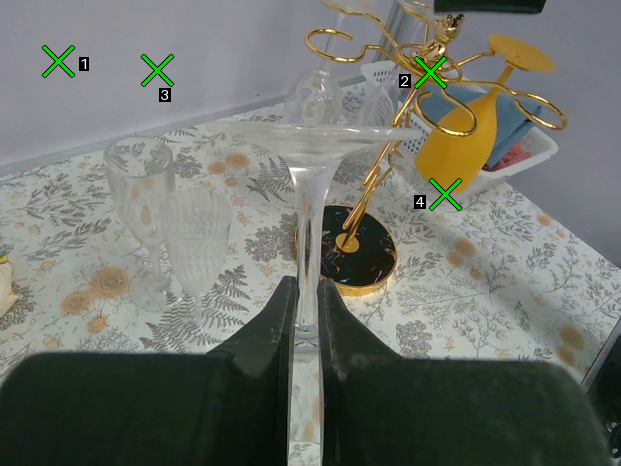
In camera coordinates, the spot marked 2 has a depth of 13.6 inches.
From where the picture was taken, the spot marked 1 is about 19.6 inches away.
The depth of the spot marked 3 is 23.6 inches.
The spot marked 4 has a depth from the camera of 27.3 inches.
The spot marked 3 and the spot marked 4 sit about 21.1 inches from each other.
